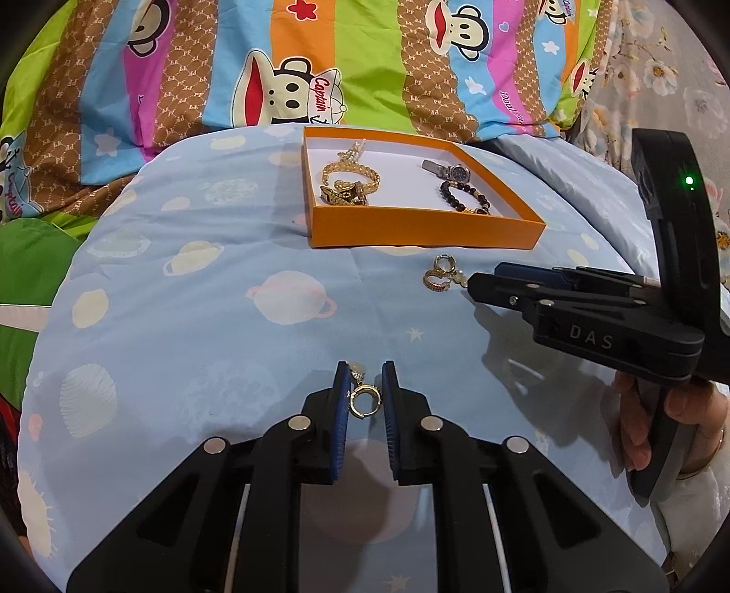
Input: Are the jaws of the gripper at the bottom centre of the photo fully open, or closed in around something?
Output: Nearly closed, around a ring
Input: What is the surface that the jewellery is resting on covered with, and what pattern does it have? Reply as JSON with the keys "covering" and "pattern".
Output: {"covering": "fabric sheet", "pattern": "planets and stars"}
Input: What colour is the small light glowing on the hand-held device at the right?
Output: The small light is green.
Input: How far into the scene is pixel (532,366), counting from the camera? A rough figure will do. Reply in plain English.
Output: Pixel (532,366) is at a depth of 15 cm.
